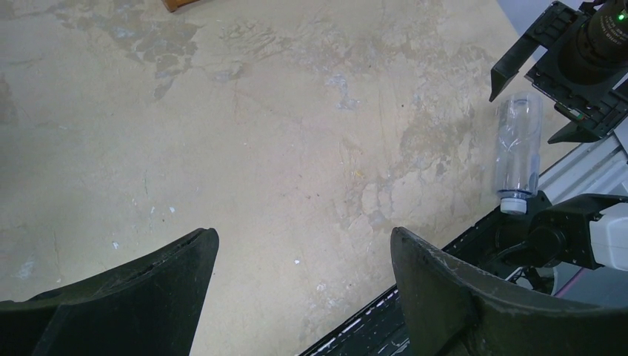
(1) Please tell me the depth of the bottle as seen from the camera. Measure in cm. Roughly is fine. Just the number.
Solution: 47
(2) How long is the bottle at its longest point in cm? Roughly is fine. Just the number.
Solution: 18
